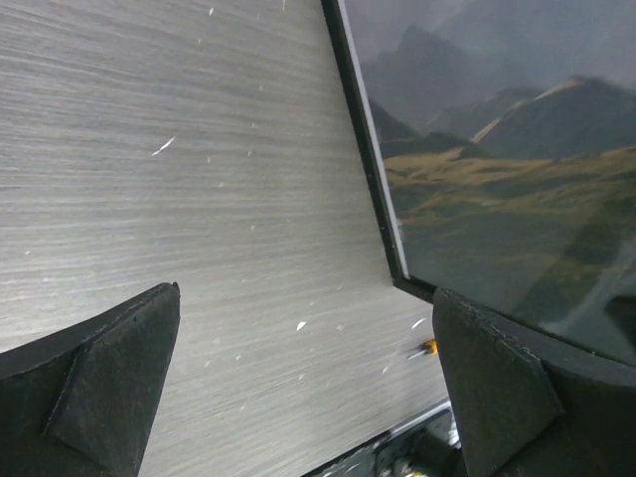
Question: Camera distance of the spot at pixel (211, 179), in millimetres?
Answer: 373 millimetres

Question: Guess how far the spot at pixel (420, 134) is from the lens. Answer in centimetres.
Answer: 44.6 centimetres

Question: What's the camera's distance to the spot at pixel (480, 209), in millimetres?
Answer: 427 millimetres

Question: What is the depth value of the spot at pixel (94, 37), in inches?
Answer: 11.8 inches

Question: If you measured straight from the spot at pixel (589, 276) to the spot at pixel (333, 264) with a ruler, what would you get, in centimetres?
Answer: 25.3 centimetres

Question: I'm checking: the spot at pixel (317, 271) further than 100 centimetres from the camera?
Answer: no

